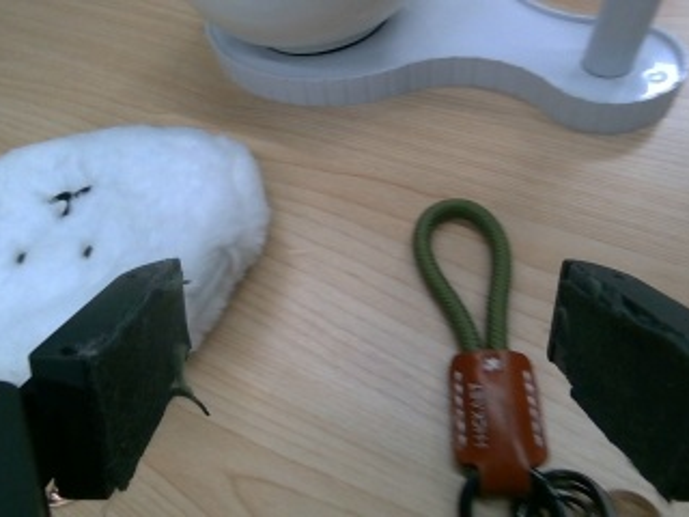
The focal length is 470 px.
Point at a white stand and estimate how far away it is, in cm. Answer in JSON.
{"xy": [599, 70], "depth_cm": 19.0}
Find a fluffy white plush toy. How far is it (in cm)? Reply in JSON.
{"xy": [95, 203], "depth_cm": 17.7}
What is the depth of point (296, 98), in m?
0.233
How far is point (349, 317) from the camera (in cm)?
16.8
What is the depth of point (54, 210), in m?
0.181
